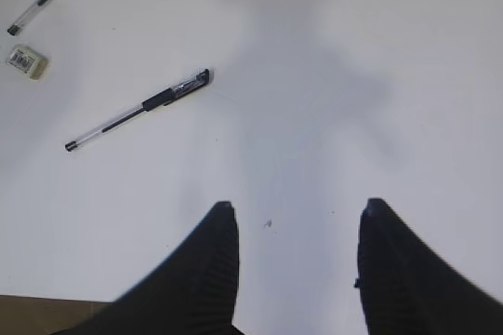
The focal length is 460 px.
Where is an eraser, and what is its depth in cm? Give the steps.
Position in the image: (26, 60)
Edge pixels: (21, 72), (34, 50)
Span in the image = sqrt((34 - 21)^2 + (72 - 50)^2) = 26 px
True span: about 2.4 cm
Distance = focal length * true span / span in the image = 460 * 2.4 / 26 = 42.5 cm
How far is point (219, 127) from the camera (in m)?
0.417
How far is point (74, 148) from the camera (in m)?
0.433
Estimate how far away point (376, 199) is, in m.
0.373
